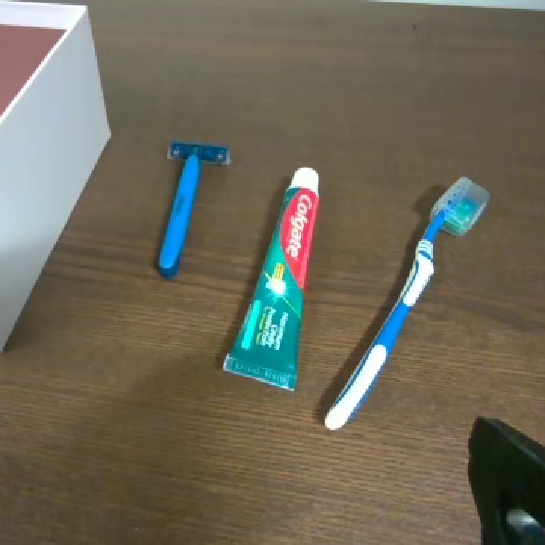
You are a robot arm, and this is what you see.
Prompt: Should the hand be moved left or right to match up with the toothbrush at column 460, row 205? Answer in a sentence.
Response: Pretty sure it's right.

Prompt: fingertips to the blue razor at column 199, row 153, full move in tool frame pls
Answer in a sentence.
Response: The fingertips need to go 0.009 meters to the left, 0.004 meters up and 0.270 meters forward.

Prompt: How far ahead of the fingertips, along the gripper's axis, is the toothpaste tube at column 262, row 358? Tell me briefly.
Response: 0.124 meters forward.

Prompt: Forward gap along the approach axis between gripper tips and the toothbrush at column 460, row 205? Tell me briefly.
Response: 0.215 meters forward.

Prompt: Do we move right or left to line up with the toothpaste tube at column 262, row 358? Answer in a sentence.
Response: For the toothpaste tube at column 262, row 358, it's right.

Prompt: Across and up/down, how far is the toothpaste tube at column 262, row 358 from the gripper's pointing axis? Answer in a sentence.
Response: Aligning the claw with the toothpaste tube at column 262, row 358 in the gripper's frame takes 0.025 meters to the right and 0.064 meters down.

